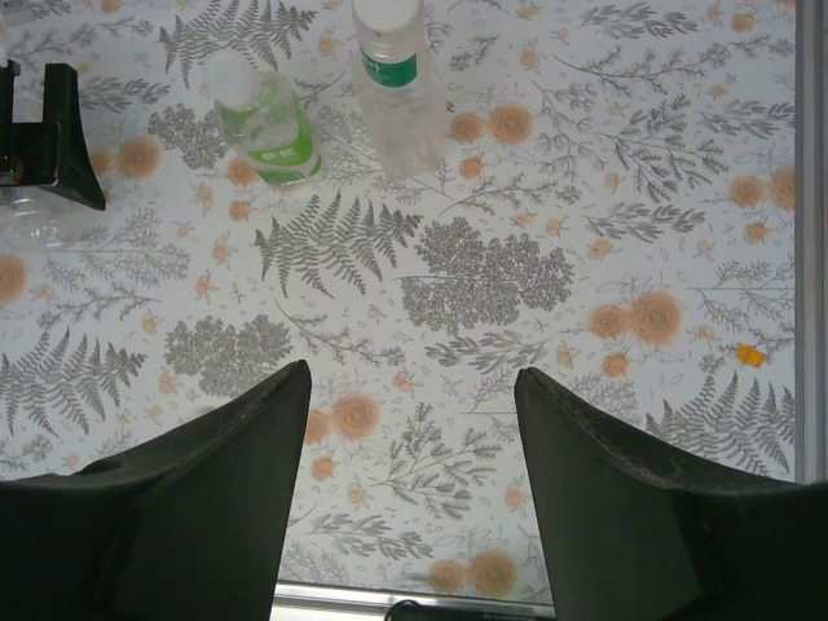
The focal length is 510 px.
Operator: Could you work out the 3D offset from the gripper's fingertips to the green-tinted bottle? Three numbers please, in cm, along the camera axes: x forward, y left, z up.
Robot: (21.0, 10.5, 15.0)
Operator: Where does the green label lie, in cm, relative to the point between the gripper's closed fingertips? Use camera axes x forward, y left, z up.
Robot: (16.1, 1.4, 16.4)
